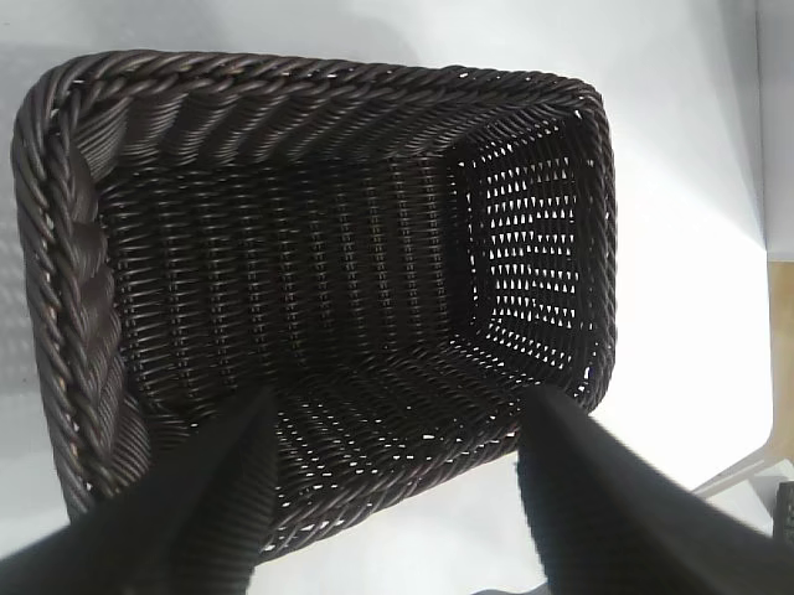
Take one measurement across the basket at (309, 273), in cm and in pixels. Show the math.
Physical span ≈ 19.2 cm
Edge pixels: (313, 58), (313, 542)
Span in pixels = 542 - 58 = 484 px
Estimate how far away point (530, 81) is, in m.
0.312
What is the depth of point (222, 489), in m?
0.088
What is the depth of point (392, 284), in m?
0.391
